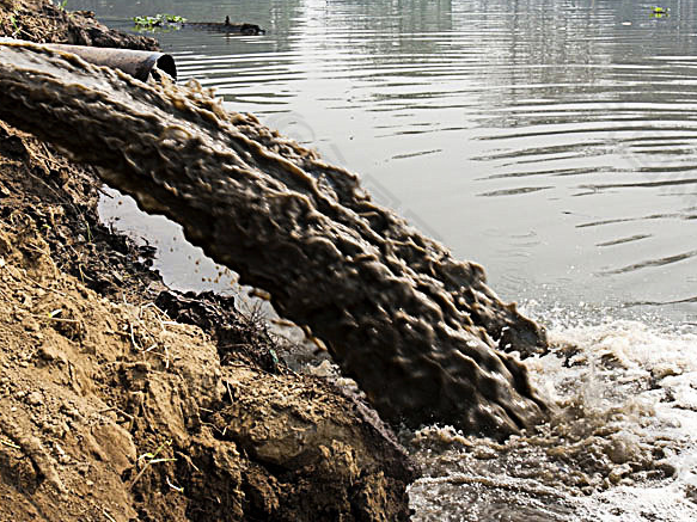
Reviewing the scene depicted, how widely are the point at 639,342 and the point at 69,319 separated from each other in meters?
3.46

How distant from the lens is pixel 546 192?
8658 mm

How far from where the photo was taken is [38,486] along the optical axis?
139 inches

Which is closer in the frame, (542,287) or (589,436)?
(589,436)

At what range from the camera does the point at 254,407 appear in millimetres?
4234

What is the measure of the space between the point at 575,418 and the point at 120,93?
2.79 meters

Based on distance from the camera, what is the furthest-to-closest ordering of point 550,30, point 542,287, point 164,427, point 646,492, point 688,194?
point 550,30, point 688,194, point 542,287, point 646,492, point 164,427

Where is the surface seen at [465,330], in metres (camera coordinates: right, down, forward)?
(0.58, 0.35, 5.58)

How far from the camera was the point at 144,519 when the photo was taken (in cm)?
381

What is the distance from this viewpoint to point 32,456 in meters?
3.56

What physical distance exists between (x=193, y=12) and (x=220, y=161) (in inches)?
484

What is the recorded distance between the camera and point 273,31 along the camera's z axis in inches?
601

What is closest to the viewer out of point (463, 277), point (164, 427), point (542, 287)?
point (164, 427)

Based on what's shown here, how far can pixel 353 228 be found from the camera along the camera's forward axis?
5524 mm

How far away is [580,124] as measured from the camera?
34.2ft

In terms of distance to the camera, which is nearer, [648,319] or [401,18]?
[648,319]

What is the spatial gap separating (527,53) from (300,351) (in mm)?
8435

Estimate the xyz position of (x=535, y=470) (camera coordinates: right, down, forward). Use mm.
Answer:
(849, 955, 5141)

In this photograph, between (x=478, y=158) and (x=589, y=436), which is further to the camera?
(x=478, y=158)

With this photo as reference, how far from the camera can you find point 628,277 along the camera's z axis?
23.9 feet

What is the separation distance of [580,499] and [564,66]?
28.9 ft

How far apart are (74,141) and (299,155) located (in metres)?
1.19

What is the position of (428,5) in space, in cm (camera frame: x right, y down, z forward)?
(128, -409, 1761)
